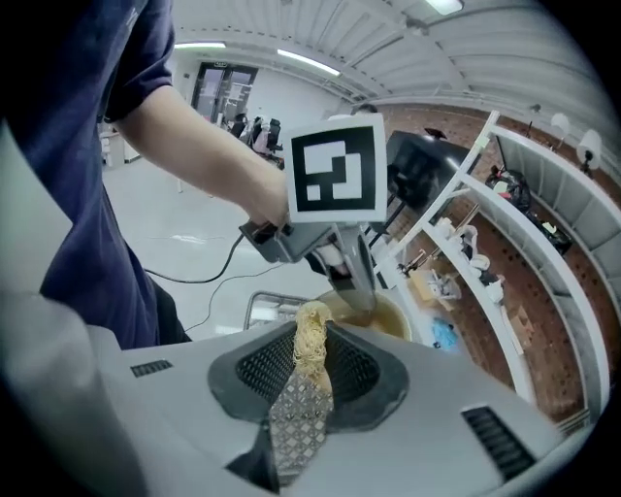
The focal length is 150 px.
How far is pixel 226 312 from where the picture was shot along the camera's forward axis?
84.9cm

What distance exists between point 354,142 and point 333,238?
0.208ft

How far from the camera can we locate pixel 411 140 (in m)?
1.122

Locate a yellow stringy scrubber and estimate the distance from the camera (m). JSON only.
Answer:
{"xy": [311, 342], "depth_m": 0.094}

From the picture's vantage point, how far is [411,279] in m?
0.821

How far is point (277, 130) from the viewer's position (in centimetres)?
260.4

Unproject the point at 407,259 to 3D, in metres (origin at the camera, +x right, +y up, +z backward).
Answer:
(0.732, -0.096, -1.005)

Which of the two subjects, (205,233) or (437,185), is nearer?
(437,185)

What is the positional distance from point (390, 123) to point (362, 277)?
3047 millimetres

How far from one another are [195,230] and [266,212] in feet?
4.920

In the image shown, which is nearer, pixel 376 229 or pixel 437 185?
pixel 437 185

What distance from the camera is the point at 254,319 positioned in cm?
41.3

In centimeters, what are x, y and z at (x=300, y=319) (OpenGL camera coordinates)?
(-0.8, -5.4, -10.2)

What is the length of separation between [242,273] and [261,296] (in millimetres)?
735

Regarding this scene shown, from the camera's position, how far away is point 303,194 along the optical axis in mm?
85

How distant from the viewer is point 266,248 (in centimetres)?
15.0

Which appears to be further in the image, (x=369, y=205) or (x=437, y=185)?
(x=437, y=185)

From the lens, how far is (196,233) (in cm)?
116.1
